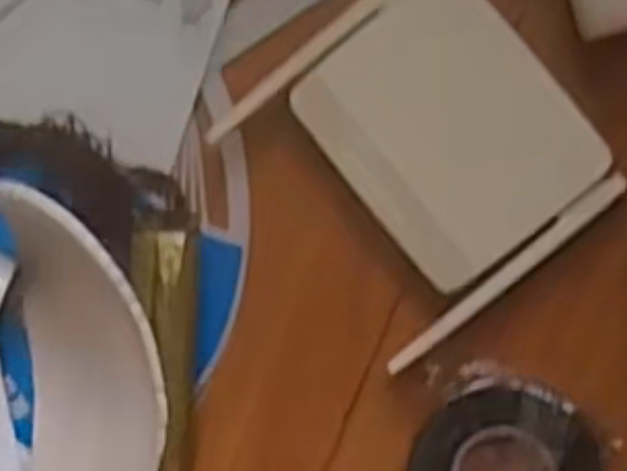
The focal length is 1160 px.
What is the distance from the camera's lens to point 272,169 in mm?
518

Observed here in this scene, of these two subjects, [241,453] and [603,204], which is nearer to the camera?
[603,204]

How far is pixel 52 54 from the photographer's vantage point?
522 mm

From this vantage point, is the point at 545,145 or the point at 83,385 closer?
the point at 545,145

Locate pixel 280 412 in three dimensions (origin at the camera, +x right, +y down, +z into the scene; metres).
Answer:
(-0.015, 0.081, 0.531)

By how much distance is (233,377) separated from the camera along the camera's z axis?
532mm

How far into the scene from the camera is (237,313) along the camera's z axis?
1.738 feet

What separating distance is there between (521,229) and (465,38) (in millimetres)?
83

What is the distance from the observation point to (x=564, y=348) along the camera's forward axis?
20.14 inches

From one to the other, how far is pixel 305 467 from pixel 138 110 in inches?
7.06

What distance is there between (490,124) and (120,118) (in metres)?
0.165

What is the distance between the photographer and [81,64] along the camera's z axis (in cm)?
52.1

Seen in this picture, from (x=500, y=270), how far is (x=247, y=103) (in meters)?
0.129

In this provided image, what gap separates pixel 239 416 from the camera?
0.534 m

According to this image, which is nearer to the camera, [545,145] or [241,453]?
[545,145]

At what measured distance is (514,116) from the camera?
0.487 metres

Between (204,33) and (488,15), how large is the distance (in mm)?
125

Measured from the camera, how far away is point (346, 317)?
0.522m

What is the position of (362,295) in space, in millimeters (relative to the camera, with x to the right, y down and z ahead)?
(22, 27, 519)

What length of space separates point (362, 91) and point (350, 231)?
0.063 metres

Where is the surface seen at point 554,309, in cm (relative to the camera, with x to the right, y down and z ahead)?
(10.5, 3.2, 51.1)
